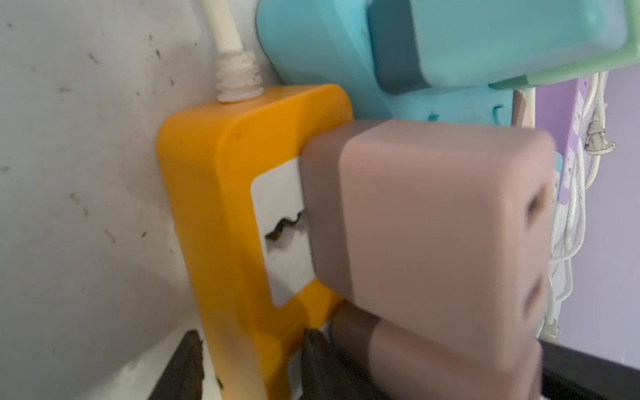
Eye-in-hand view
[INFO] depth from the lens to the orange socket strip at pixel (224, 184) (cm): 7.3
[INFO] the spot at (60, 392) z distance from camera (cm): 8.2
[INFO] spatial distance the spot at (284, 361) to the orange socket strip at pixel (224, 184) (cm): 5.0
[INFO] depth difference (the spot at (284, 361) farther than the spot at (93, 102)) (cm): 2.2
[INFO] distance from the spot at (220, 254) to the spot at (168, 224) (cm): 2.4
